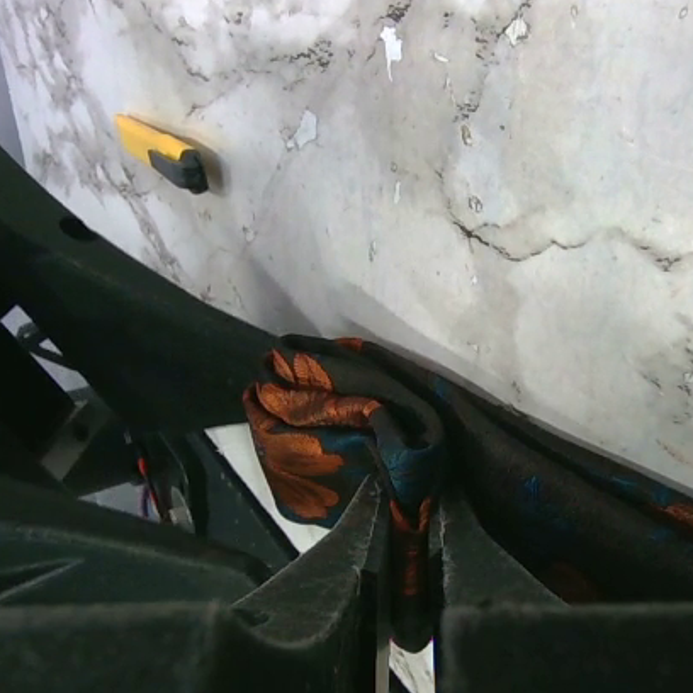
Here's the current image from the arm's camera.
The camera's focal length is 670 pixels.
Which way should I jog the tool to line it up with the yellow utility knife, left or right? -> Left.
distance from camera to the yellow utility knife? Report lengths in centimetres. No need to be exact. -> 23 centimetres.
